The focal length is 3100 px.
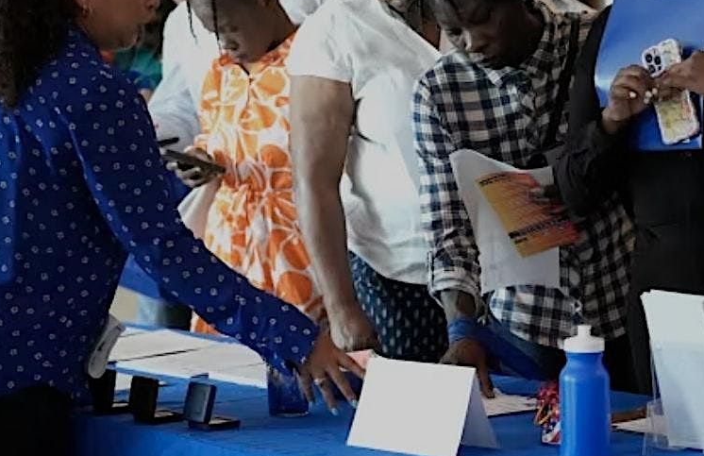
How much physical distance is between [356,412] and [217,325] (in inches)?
11.1

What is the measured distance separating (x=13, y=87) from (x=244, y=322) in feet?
1.54

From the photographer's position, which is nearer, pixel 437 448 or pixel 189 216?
pixel 437 448

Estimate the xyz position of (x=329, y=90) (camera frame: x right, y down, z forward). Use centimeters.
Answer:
(-4, -24, 532)

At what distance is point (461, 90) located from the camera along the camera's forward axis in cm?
480

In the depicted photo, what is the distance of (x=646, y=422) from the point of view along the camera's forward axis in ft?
13.2

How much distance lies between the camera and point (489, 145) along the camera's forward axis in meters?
4.82

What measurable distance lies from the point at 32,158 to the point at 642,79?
2.72 feet

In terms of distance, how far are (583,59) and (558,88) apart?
36 cm

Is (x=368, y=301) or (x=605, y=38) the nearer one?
(x=605, y=38)

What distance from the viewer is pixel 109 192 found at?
4.18 m

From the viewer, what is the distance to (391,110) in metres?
5.30

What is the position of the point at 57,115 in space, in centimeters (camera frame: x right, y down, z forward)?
(-40, -15, 417)

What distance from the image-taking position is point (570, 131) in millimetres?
4481

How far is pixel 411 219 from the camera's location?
17.7 feet

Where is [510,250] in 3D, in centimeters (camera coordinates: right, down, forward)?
(24, 3, 466)

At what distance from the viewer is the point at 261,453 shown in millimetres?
4040

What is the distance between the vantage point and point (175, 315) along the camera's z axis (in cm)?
730

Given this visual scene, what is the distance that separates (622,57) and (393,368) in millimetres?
599

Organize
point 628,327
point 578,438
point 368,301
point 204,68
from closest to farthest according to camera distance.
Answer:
1. point 578,438
2. point 628,327
3. point 368,301
4. point 204,68

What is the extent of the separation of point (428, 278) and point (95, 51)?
30.7 inches

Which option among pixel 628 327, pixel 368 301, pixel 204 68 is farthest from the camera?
pixel 204 68

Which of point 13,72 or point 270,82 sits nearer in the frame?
point 13,72
